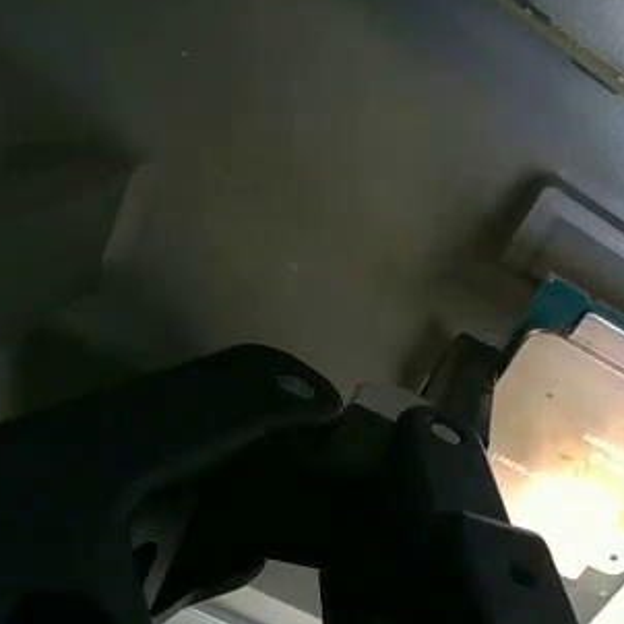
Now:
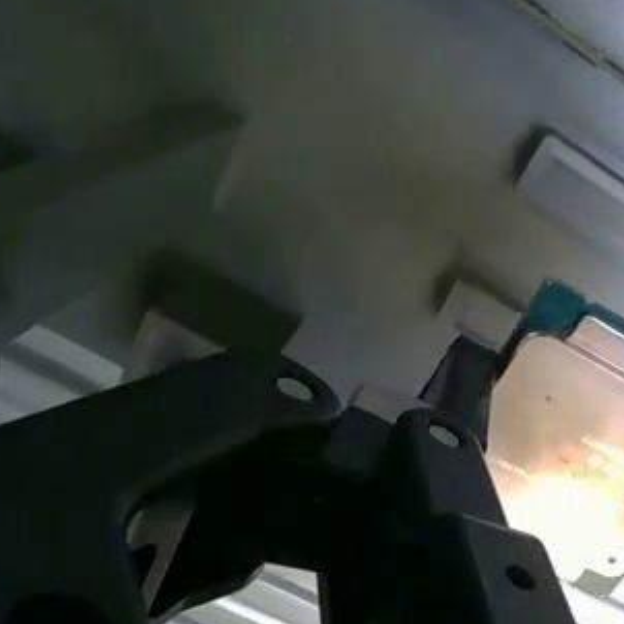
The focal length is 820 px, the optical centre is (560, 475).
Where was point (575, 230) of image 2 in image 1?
hidden
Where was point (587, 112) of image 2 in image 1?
[602, 152]
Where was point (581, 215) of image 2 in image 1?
[593, 289]
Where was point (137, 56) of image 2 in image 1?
out of view
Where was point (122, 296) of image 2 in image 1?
out of view
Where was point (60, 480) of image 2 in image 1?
on the gripper
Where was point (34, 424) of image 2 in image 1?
on the gripper
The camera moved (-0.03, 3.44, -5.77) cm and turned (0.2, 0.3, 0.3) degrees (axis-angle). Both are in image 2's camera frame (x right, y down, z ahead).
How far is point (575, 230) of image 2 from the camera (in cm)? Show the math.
Same point in image 1: hidden, so can't triangulate
Depth ≈ 23.5 cm
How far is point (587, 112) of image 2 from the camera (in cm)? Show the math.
Same point in image 1: (602, 152)
Lens distortion: small
Without the rotation = (602, 152) rotated by (-0.2, -0.3, -0.3) degrees = (596, 155)
Parallax in y = 155 − 112 = 43 px
Pixels from centre = 155 − 475 = -320 px
Depth = (focal length × move down − pixels from centre × move ahead) / parallax = (820 × 3.44 − (-320) × (-5.77)) / 43 = (2820.8 − 1846.4) / 43 = 974.4 / 43 = 22.7 cm
